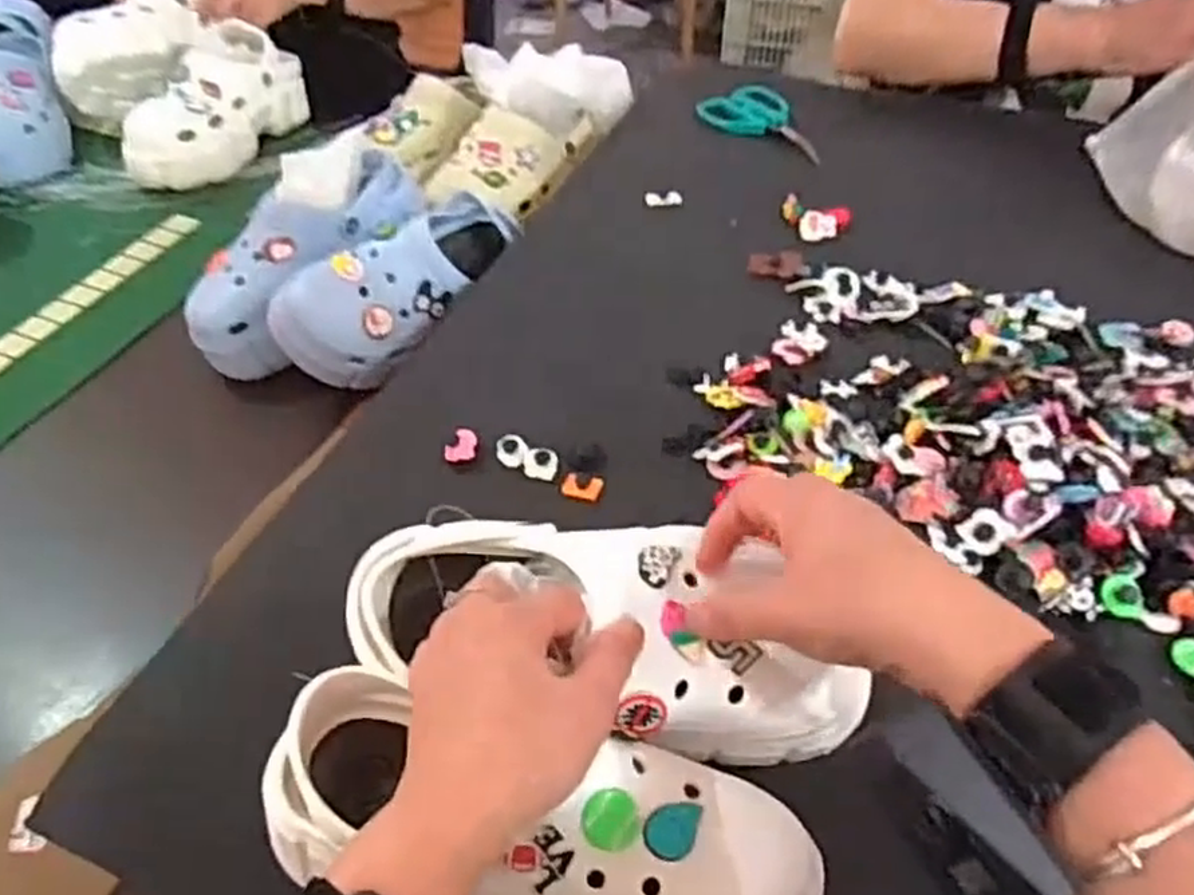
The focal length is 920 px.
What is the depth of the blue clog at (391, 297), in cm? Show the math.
Endpoints: (474, 200), (306, 375)
True span: about 21.3 cm
Span in pixels = sqrt((474 - 306)^2 + (375 - 200)^2) = 243 px
Depth = focal length * true span / span in pixels = 920 * 21.3 / 243 = 80.6 cm
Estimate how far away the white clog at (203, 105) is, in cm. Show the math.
Endpoints: (269, 38), (136, 185)
True span: about 23.6 cm
Span in pixels = sqrt((269 - 136)^2 + (185 - 38)^2) = 198 px
Depth = focal length * true span / span in pixels = 920 * 23.6 / 198 = 109.7 cm
